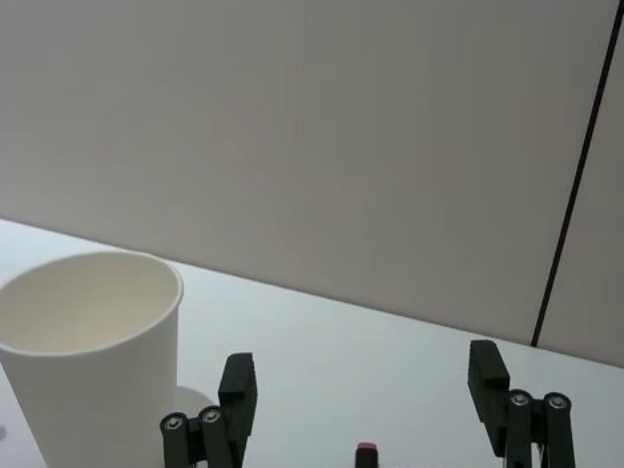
The scene depth at the cup at [88, 384] is 0.240 metres.
The front-to-back separation from pixel [507, 290] back to pixel [222, 241] is 0.082 metres.
The depth of pixel [39, 382] is 0.236 metres.
The estimated depth of pixel [474, 17] from the camera is 0.322 metres.
Depth-wise, of pixel [285, 450] and pixel [43, 176], the nearer is pixel [285, 450].
The distance from the camera to pixel [280, 9] comes out to 0.366 metres.
